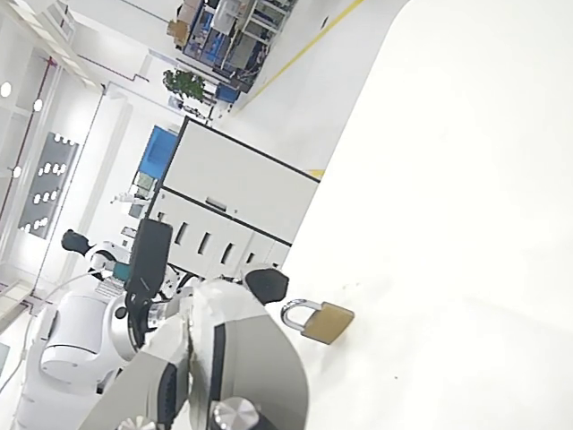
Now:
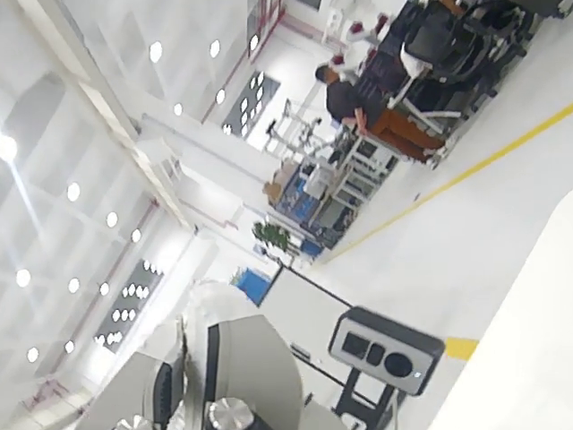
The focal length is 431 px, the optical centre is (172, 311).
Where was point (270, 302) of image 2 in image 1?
[179, 161]
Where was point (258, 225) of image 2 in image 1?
[168, 74]
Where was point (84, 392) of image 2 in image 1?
[23, 284]
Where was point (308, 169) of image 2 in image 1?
[213, 0]
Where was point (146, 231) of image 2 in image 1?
[48, 98]
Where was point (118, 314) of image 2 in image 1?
[39, 197]
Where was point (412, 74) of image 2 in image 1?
out of view
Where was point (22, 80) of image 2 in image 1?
out of view
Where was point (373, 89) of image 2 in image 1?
out of view
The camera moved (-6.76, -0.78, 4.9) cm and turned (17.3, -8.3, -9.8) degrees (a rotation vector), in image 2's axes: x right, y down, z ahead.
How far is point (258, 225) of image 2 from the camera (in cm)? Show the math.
In image 1: (168, 74)
Lens distortion: small
Without the rotation = (168, 74) rotated by (-17.3, 8.3, 9.8) degrees = (254, 228)
Shift in x = 254 - 258 = -4 px, too small to triangulate
Depth by eye ≈ 637.6 cm
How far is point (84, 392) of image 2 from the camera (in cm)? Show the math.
In image 1: (23, 284)
Lens distortion: small
Without the rotation = (23, 284) rotated by (-17.3, 8.3, 9.8) degrees = (84, 395)
Shift in y = 395 - 392 = 3 px, too small to triangulate
Depth by eye ≈ 699.1 cm
